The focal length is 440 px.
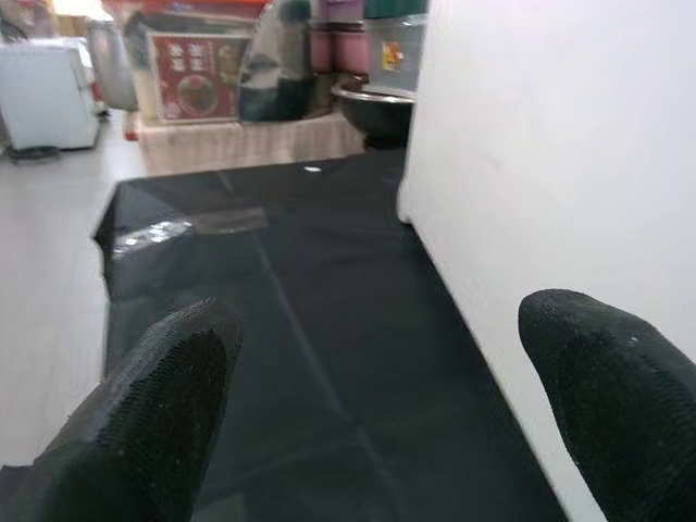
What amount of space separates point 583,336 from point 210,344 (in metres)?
0.069

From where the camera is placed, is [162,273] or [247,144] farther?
[247,144]

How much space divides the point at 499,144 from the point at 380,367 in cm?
17.3

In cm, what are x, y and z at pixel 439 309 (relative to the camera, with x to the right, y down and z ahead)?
(7.5, 4.1, 37.3)

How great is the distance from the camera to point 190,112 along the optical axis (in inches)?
39.27

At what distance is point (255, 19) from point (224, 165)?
1.083ft

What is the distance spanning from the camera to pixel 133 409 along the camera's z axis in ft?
0.205

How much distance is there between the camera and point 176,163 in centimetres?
100.4

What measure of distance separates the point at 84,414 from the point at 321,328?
0.948ft

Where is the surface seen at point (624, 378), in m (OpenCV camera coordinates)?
(0.044, 0.019, 0.070)

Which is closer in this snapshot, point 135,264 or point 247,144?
point 135,264

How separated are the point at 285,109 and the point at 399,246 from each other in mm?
708

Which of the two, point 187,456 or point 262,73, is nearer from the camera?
point 187,456

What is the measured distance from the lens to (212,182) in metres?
0.654

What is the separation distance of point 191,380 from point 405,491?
7.68 inches

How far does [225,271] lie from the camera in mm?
427

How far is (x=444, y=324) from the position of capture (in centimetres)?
35.5

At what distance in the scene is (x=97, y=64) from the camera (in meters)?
1.101

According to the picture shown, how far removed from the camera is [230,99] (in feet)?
3.315

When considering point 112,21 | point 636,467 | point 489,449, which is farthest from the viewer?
point 112,21

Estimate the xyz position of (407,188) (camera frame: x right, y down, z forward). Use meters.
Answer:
(0.064, -0.083, 0.513)

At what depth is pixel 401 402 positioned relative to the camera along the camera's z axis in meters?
0.282

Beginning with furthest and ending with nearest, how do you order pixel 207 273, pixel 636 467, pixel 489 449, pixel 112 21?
pixel 112 21, pixel 207 273, pixel 489 449, pixel 636 467
